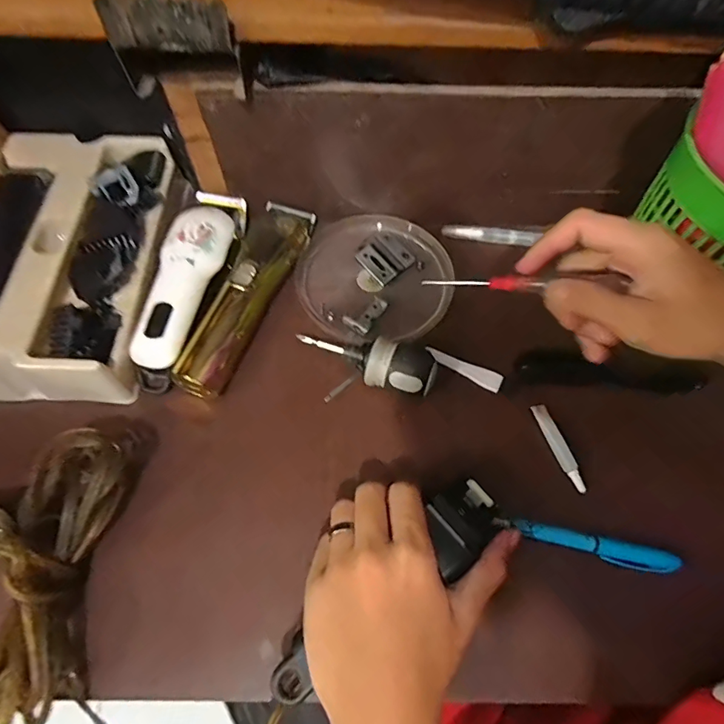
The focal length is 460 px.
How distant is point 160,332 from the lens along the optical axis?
1.114 ft

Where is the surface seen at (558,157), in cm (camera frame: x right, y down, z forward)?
(15.8, -16.5, 37.0)

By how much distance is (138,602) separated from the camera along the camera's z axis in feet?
0.93

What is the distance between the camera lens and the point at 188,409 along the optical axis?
0.35 metres

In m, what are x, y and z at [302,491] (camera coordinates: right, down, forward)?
(-0.043, 0.094, 0.332)

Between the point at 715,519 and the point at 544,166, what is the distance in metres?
0.32

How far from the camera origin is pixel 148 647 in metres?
0.27

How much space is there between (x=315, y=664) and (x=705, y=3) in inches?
16.07

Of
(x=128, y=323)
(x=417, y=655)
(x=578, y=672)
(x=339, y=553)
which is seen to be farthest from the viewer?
(x=128, y=323)

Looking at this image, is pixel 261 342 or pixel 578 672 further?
pixel 261 342

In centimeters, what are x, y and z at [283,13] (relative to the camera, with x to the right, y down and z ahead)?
(-4.7, -20.8, 27.4)

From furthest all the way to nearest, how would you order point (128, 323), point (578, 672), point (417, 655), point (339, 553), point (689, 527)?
point (689, 527)
point (128, 323)
point (578, 672)
point (339, 553)
point (417, 655)

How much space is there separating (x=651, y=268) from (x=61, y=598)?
0.39m

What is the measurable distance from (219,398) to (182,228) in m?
0.14

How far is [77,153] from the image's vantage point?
1.304ft

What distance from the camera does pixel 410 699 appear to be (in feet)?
0.73

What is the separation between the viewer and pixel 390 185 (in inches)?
15.89

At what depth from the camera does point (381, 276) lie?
1.331 feet

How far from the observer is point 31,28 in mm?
280

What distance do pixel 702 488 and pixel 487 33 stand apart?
1.239ft

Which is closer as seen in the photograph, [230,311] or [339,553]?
[339,553]

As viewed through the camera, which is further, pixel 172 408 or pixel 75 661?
pixel 172 408

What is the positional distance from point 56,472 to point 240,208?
0.26 meters
